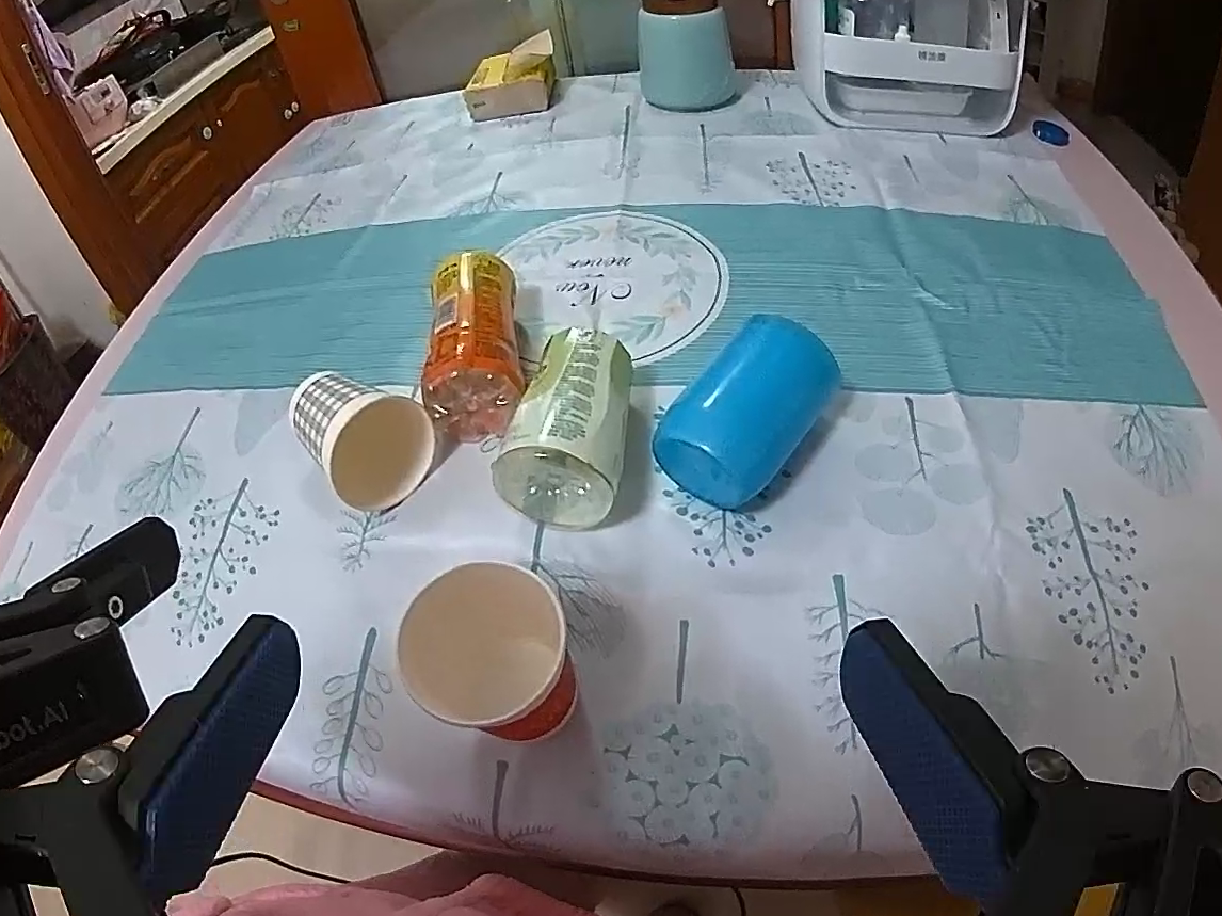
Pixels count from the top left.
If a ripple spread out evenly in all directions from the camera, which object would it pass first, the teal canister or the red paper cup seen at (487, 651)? the red paper cup
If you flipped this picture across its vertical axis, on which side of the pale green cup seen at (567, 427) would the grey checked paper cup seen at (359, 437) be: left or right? right
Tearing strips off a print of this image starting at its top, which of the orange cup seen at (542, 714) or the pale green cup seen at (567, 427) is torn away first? the pale green cup
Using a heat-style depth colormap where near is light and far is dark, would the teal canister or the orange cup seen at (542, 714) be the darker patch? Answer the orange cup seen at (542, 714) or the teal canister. the teal canister
